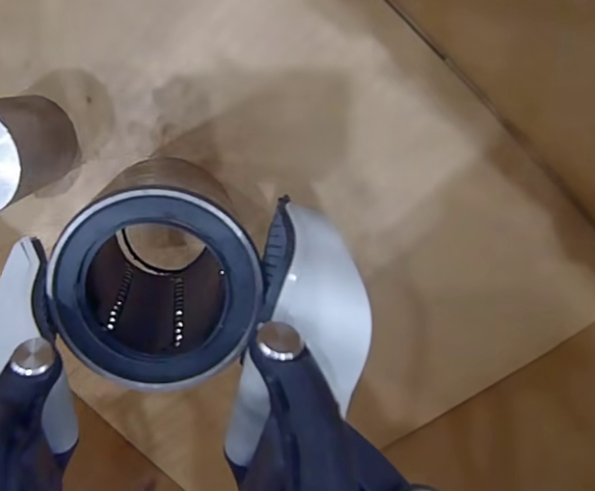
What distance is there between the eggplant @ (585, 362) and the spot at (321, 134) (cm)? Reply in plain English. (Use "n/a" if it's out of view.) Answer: n/a
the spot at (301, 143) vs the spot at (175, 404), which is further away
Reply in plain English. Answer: It would be the spot at (175, 404).
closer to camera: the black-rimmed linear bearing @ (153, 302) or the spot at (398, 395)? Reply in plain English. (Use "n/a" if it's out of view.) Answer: The closer one is the black-rimmed linear bearing @ (153, 302).
